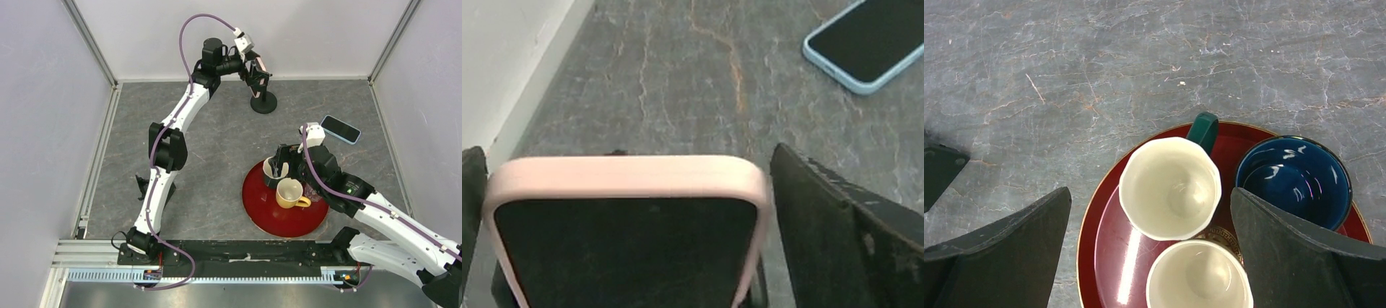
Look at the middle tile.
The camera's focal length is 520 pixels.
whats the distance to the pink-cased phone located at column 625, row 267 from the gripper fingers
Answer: 3.2 cm from the fingertips.
